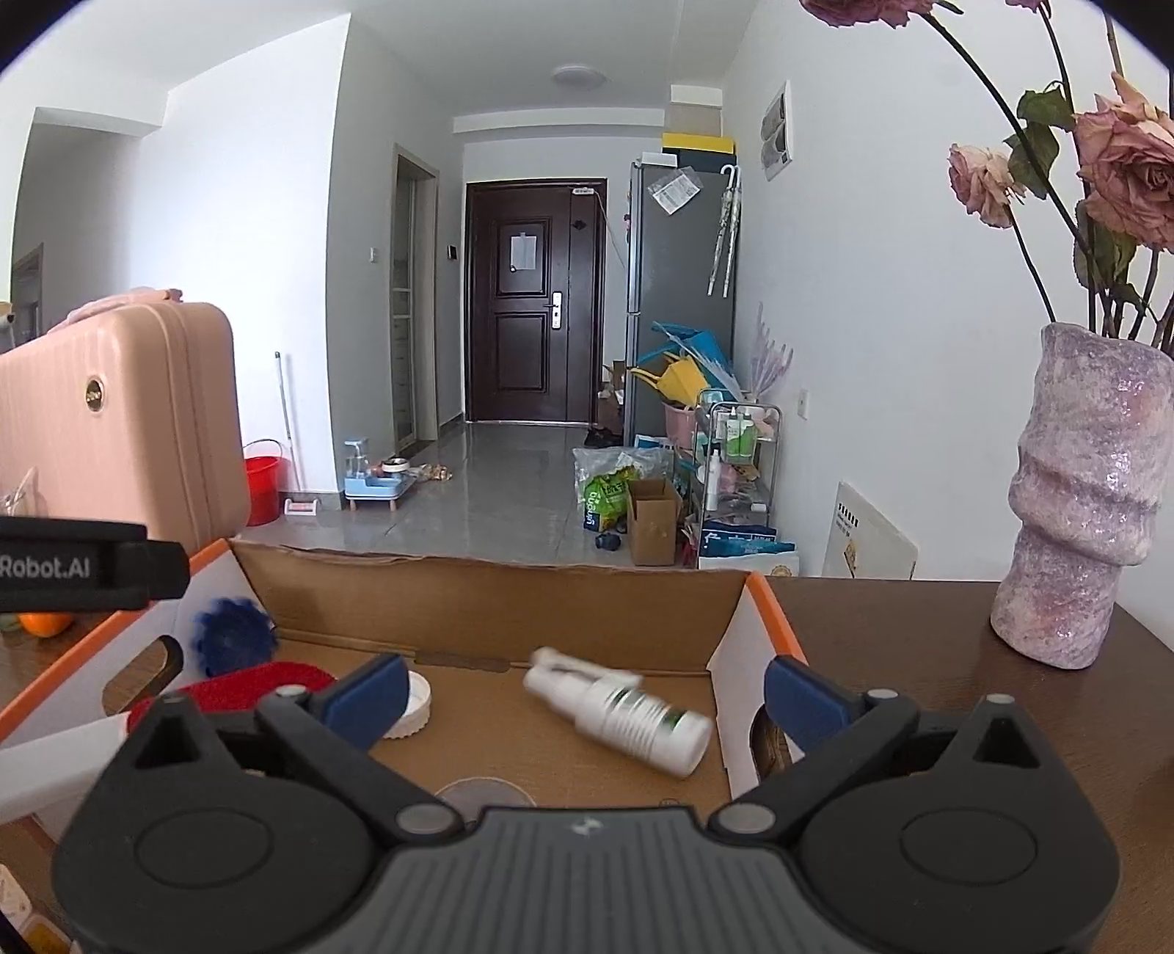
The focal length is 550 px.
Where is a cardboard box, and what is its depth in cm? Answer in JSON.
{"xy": [654, 505], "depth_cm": 206.4}
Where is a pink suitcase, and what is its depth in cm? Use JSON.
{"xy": [128, 435], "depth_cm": 28.1}
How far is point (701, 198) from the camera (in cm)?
236.6
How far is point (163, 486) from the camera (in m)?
0.315
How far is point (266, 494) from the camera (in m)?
2.497
